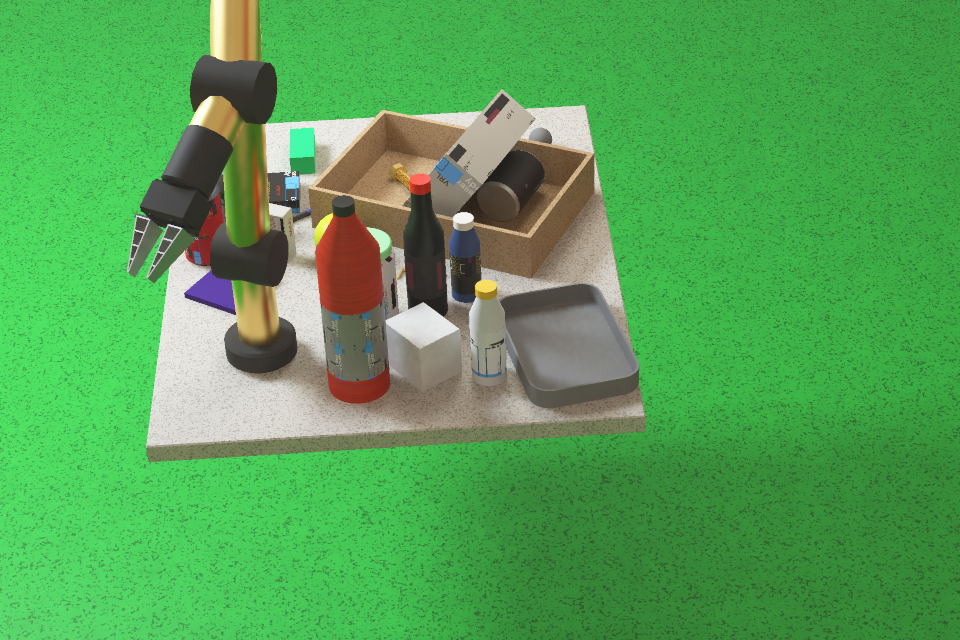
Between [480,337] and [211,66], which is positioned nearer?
[211,66]

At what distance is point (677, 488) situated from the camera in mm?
3652

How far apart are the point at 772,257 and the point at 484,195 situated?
1.331 m

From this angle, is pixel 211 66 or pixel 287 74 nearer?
pixel 211 66

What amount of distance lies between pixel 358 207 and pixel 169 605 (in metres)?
0.871

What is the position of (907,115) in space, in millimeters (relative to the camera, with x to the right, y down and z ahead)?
(1033, -494, 4707)

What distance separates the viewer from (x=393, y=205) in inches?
118.72

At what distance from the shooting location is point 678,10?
5.180 metres

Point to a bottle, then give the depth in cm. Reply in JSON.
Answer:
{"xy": [464, 258], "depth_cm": 288.2}

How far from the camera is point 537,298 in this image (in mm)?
2903

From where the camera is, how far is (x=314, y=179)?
322.4 cm

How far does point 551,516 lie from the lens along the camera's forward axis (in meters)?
3.602

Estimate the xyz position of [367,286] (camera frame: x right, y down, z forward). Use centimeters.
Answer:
(-15.2, -4.5, 263.6)

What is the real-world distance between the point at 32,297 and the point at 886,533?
6.205ft

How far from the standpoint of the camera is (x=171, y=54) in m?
5.081

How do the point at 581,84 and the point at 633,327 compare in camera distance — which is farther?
the point at 581,84

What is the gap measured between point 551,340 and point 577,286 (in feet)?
0.365

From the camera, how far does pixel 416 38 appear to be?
5105 millimetres

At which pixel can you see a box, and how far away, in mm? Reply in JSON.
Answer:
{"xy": [423, 346], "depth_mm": 2719}
